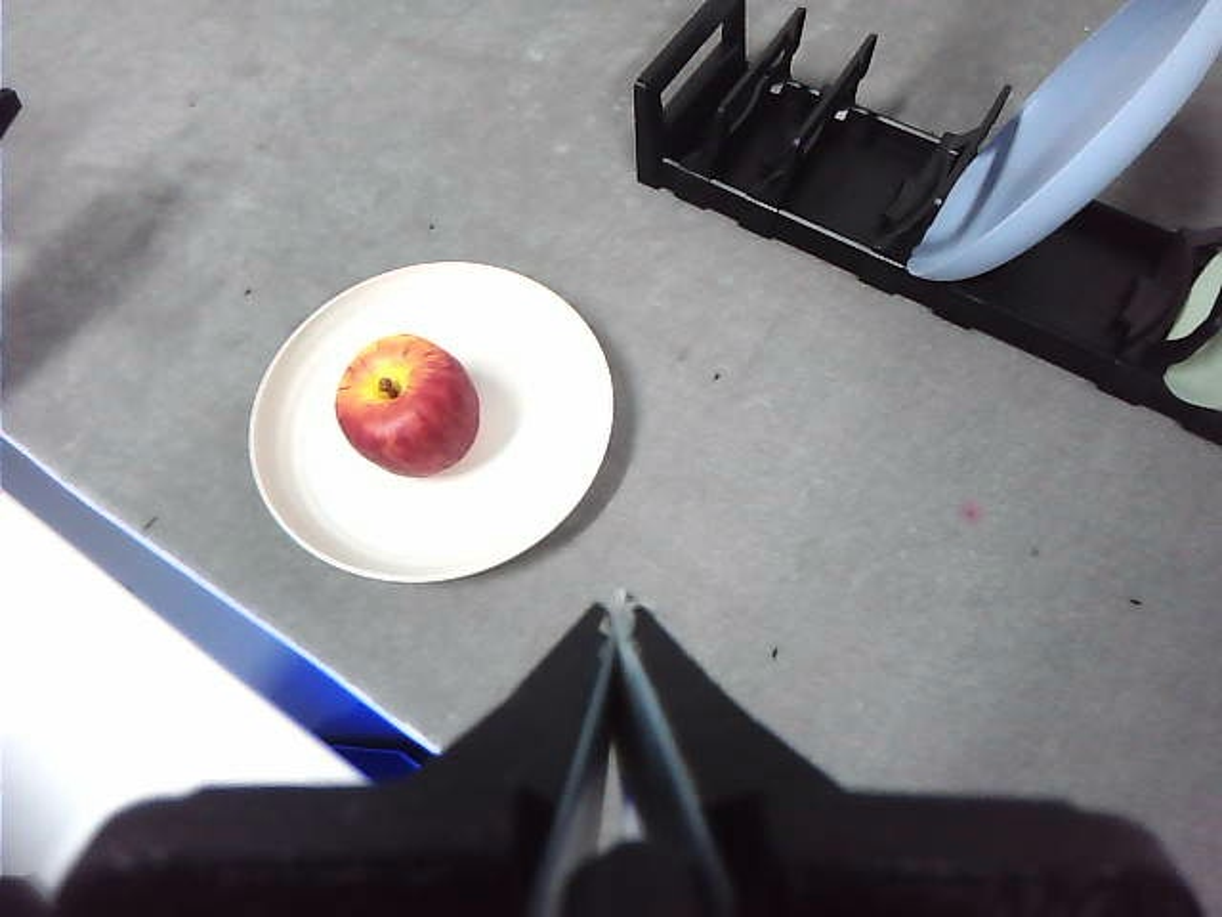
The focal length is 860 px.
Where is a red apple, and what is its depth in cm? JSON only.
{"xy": [407, 404], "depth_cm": 43.1}
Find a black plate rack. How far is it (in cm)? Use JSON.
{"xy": [841, 172], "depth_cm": 56.7}
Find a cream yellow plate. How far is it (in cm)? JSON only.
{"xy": [527, 440], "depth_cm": 49.0}
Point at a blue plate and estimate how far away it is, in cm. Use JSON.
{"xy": [1068, 146], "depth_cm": 40.0}
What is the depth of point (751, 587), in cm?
45.4
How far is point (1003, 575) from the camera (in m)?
0.453
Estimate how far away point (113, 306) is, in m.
0.541
